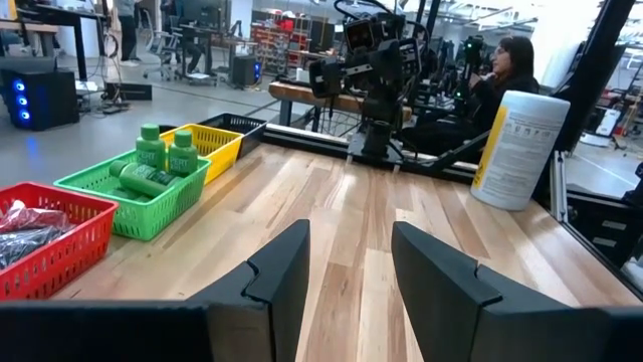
L/R of the green bin located at (131,216) w.r.t. gripper: Left
the green bin located at (131,216) camera range: 346mm
